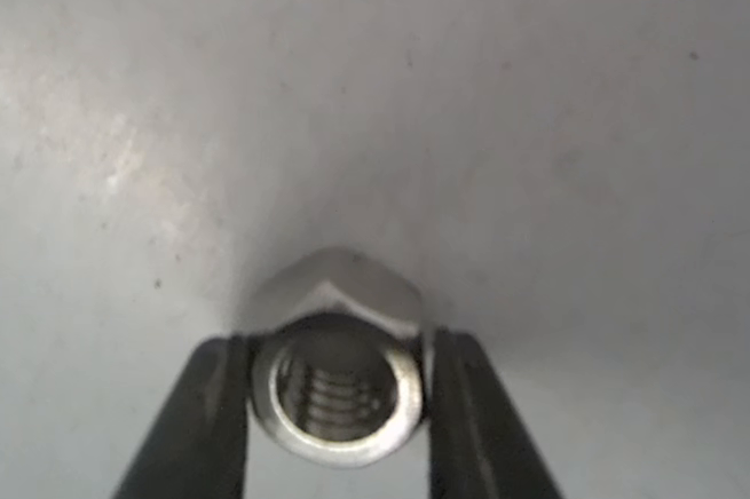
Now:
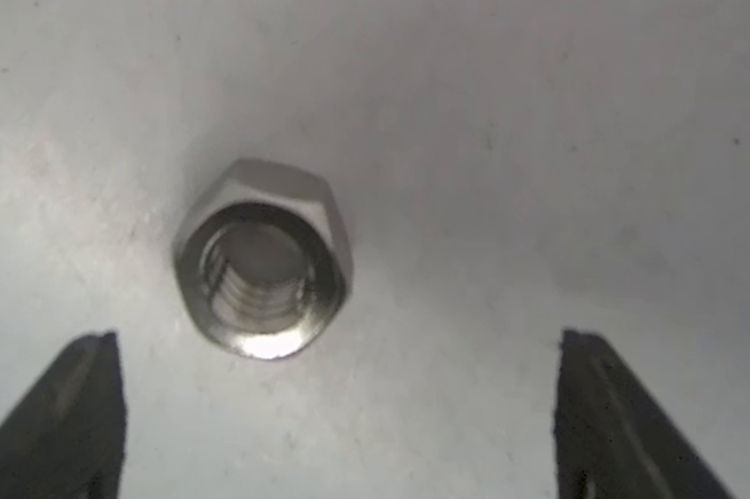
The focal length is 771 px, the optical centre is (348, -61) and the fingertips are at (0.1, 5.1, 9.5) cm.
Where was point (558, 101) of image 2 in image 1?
[488, 10]
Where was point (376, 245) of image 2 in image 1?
[286, 173]
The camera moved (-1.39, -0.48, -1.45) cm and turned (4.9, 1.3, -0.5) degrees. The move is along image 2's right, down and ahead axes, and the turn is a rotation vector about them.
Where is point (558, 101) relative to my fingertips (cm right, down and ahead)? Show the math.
In image 1: (488, 10)
Lens distortion: small
With the camera's turn undone = (488, 10) rotated by (-4.9, -1.3, 0.5) degrees = (471, 78)
Disparity in x = 471 − 558 = -87 px
Pixels from centre = 471 − 348 = 123 px
Depth = (focal length × move right − pixels from centre × move ahead) ÷ disparity = (771 × (-1.39) − 123 × (-1.45)) ÷ (-87) = (-1071.69 − (-178.35)) ÷ (-87) = -893.34 ÷ (-87) = 10.3 cm
Right of the camera ≈ 2.8 cm
Down from the camera ≈ 2.0 cm
From the fingertips = (right, down, depth) − fingertips = (2.8, 2.0, 10.3) − (0.1, 5.1, 9.5) = (2.7, -3.1, 0.8) cm
Between the fingers? no
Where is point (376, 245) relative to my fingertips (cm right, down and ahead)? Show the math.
In image 1: (286, 173)
Lens distortion: small
With the camera's turn undone = (286, 173) rotated by (-4.9, -1.3, 0.5) degrees = (264, 247)
Disparity in x = 264 − 376 = -112 px
Pixels from centre = 264 − 348 = -84 px
Depth = (focal length × move right − pixels from centre × move ahead) ÷ disparity = (771 × (-1.39) − (-84) × (-1.45)) ÷ (-112) = (-1071.69 − 121.8) ÷ (-112) = -1193.49 ÷ (-112) = 10.7 cm
Right of the camera ≈ 0.4 cm
Down from the camera ≈ 3.9 cm
From the fingertips = (right, down, depth) − fingertips = (0.4, 3.9, 10.7) − (0.1, 5.1, 9.5) = (0.3, -1.2, 1.2) cm
Between the fingers? maybe
